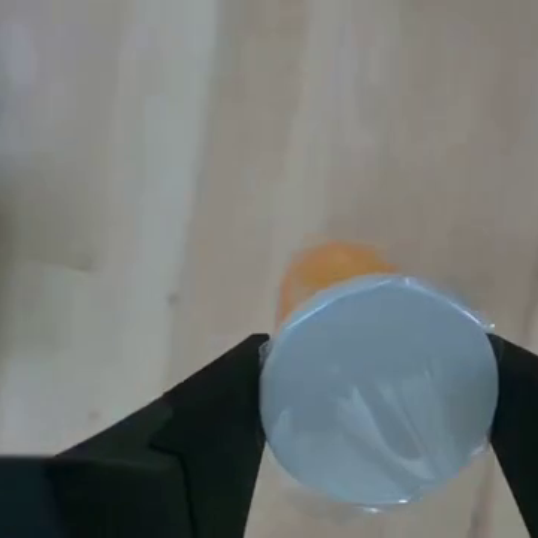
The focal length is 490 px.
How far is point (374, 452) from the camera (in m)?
0.094
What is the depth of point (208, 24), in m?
0.245
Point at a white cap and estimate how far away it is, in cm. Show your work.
Location: (378, 374)
Edge pixels: (378, 275), (378, 505)
Size in pixels = 505 - 275 = 230 px
Physical size ≈ 4.6 cm
Depth = focal length × physical size / size in pixels = 490 × 4.6 / 230 = 9.8 cm
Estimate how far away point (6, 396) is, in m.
0.277
